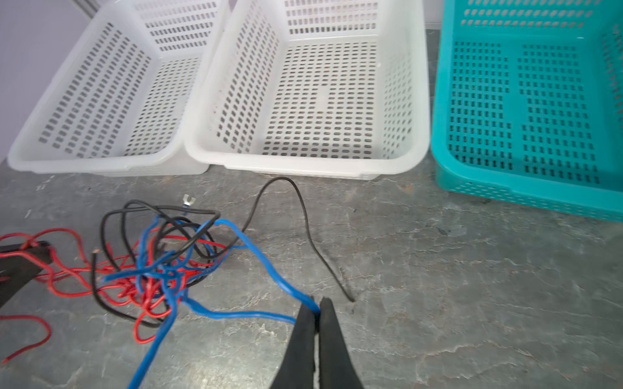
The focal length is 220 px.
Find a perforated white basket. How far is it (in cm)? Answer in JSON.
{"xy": [319, 73], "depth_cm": 38.9}
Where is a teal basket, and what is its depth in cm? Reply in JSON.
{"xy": [529, 118], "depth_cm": 30.5}
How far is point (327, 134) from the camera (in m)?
0.346
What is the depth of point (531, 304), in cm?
22.9
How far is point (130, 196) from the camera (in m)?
0.365
